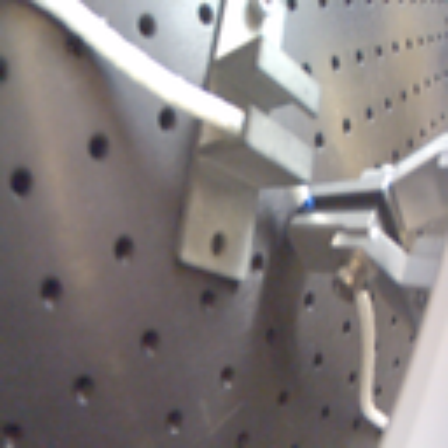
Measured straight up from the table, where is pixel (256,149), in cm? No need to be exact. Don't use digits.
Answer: three centimetres
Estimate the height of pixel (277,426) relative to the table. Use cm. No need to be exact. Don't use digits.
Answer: zero centimetres
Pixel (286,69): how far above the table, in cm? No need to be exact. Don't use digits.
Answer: three centimetres
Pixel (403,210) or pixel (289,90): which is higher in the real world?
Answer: pixel (403,210)
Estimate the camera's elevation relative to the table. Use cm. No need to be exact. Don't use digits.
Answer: ten centimetres
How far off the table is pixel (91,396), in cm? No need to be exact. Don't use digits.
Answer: zero centimetres
